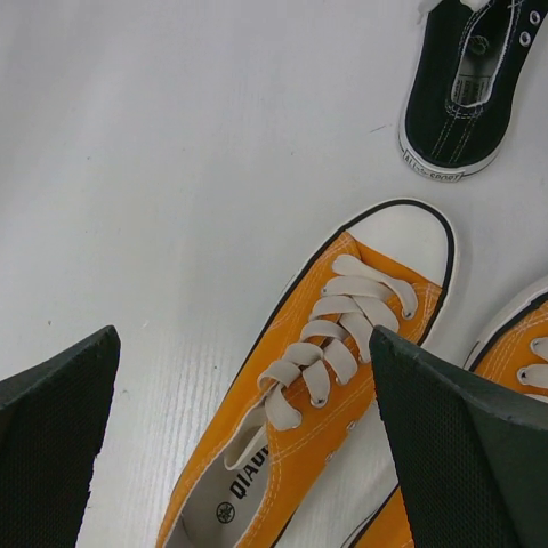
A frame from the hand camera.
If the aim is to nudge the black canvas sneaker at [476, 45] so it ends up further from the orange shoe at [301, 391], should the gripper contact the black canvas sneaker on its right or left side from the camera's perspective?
Left.

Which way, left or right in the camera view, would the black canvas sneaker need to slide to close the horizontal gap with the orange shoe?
Left.

